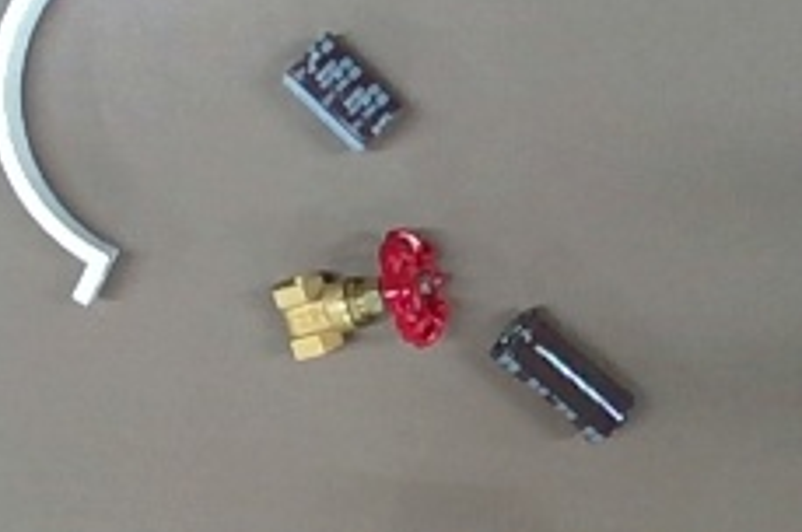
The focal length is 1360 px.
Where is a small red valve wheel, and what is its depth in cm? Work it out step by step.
Position in the image: (415, 285)
Edge pixels: (413, 232), (413, 344)
Size in the image = 344 - 232 = 112 px
Actual size ≈ 4.8 cm
Distance from the camera = focal length * actual size / size in the image = 1360 * 4.8 / 112 = 58.3 cm
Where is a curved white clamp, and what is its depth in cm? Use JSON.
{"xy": [8, 57], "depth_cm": 59.6}
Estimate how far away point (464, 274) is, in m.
0.616
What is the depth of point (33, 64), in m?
0.616
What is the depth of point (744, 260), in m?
0.603
